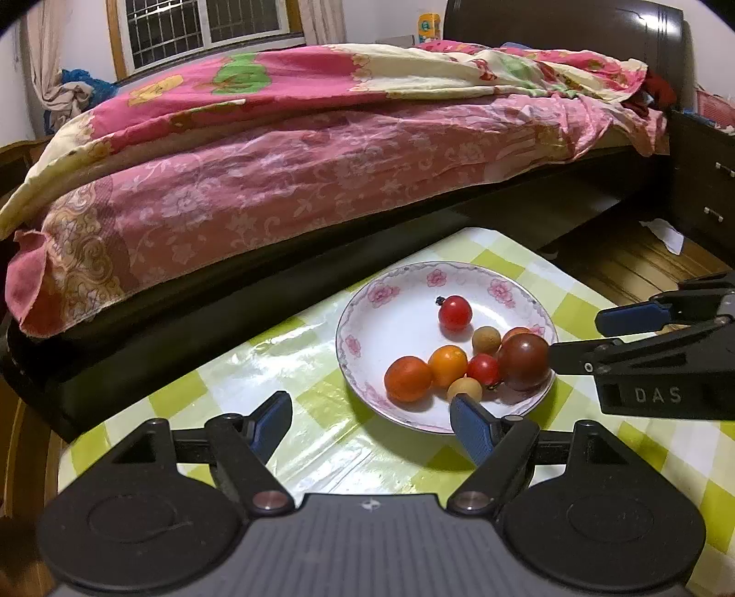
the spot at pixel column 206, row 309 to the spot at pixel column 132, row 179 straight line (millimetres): 139
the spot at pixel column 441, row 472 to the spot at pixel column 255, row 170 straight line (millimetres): 283
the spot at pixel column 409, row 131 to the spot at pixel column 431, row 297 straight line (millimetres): 178
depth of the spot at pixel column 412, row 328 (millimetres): 301
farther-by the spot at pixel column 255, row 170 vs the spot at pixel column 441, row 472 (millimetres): 53
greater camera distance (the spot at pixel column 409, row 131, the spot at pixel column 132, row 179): spot at pixel column 409, row 131
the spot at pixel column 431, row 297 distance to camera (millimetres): 322
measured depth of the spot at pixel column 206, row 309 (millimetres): 281
